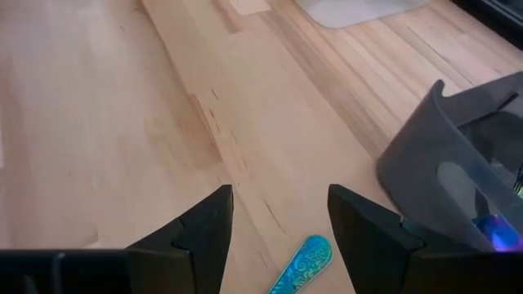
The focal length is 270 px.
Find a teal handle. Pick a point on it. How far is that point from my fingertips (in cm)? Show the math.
Where the fingertips would meet: at (286, 193), depth ≈ 10.9 cm
Teal handle: at (311, 260), depth ≈ 17.4 cm
Ahead = object depth - fingertip depth = 17.4 - 10.9 = 6.5 cm
Right of the fingertips ≈ 2.3 cm
Down from the fingertips ≈ 5.5 cm
Distance = √(ahead² + right² + down²) = √(6.5² + 2.3² + 5.5²) = 8.8 cm
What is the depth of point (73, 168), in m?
0.190
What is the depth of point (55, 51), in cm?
24.6
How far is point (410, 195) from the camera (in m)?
0.179
